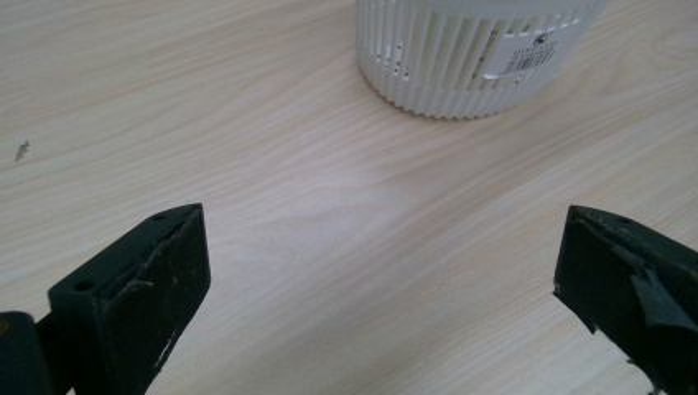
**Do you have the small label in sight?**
Yes.

